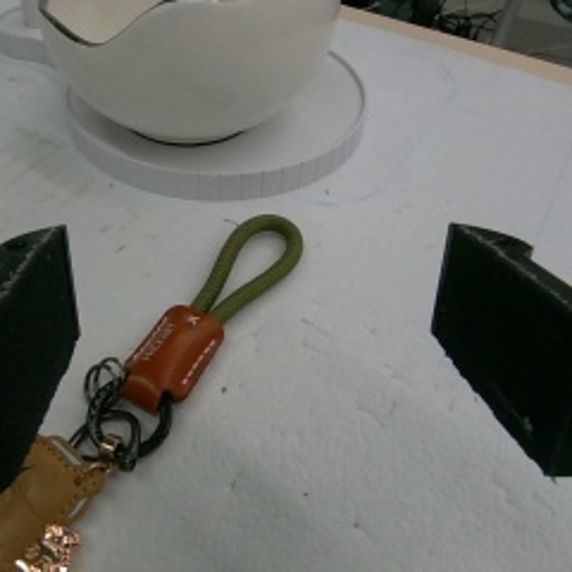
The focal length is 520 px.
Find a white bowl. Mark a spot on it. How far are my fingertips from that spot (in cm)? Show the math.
Where the fingertips would meet: at (254, 315), depth ≈ 11.2 cm
White bowl: at (187, 67), depth ≈ 19.6 cm
Forward = object depth - fingertip depth = 19.6 - 11.2 = 8.4 cm
Right of the fingertips ≈ -1.9 cm
Down from the fingertips ≈ -8.9 cm
Straight-line distance = √(forward² + right² + down²) = √(8.4² + (-1.9)² + (-8.9)²) = 12.4 cm
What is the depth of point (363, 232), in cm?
23.3
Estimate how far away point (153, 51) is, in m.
0.190
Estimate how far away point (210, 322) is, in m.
0.184
